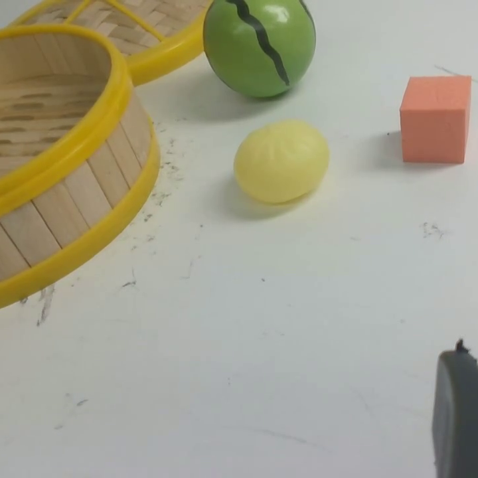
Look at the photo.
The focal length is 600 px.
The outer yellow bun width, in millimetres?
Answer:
Roughly 52 millimetres
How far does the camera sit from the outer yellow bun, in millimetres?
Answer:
Roughly 309 millimetres
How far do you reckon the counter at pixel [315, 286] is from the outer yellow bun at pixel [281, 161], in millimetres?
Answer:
Roughly 69 millimetres
